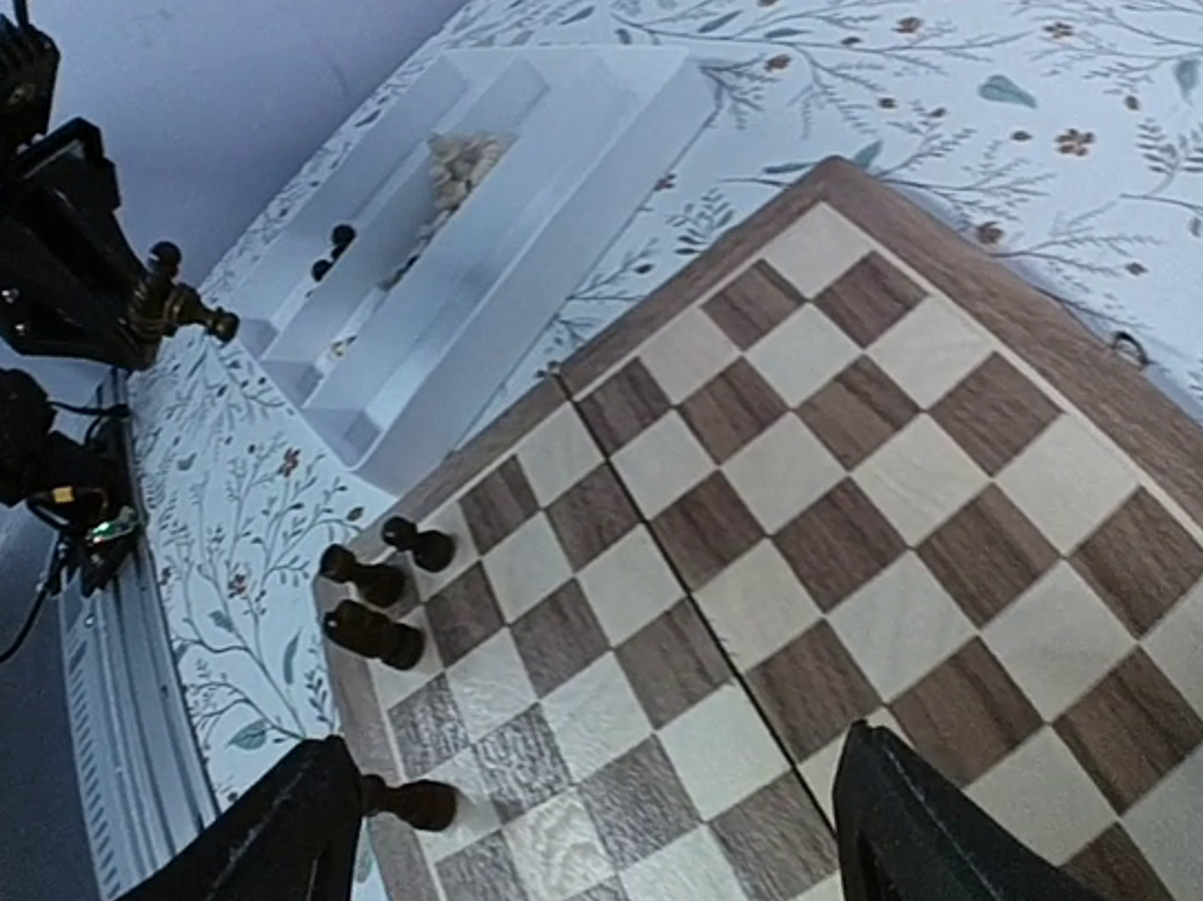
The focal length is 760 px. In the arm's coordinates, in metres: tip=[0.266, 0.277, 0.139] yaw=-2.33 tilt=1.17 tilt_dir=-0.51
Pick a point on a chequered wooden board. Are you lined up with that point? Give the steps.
Chequered wooden board: at (817, 515)
Going straight down, the gripper lands at: (804, 816)
Gap right in the picture ≈ 0.016 m
Gap up in the picture ≈ 0.082 m
Picture right, in the arm's axes = (cos(yaw), sin(yaw)) = (cos(-2.33), sin(-2.33)) = (-0.688, -0.725)
Picture up, in the arm's axes = (-sin(yaw), cos(yaw)) = (0.725, -0.688)
Move = gap right × picture right + gap up × picture up = 0.016 × (-0.688, -0.725) + 0.082 × (0.725, -0.688) = (0.048, -0.068) m
Goal = tip + move = (0.266, 0.277) + (0.048, -0.068) = (0.314, 0.209) m
Distance to move = √(0.048² + (-0.068)²) = 0.083 m
Lined up (within 0.02 m)? 0.083 ≥ 0.02, so no
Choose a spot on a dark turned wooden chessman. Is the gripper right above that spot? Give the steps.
Dark turned wooden chessman: at (433, 549)
Going straight down, the gripper lands at: (804, 816)
Gap right in the picture ≈ -0.121 m
Gap up in the picture ≈ 0.106 m
Picture right, in the arm's axes = (cos(yaw), sin(yaw)) = (cos(-2.33), sin(-2.33)) = (-0.688, -0.725)
Picture up, in the arm's axes = (-sin(yaw), cos(yaw)) = (0.725, -0.688)
Move = gap right × picture right + gap up × picture up = -0.121 × (-0.688, -0.725) + 0.106 × (0.725, -0.688) = (0.160, 0.015) m
Goal = tip + move = (0.266, 0.277) + (0.160, 0.015) = (0.426, 0.292) m
Distance to move = √(0.160² + 0.015²) = 0.161 m
Lined up (within 0.02 m)? 0.161 ≥ 0.02, so no
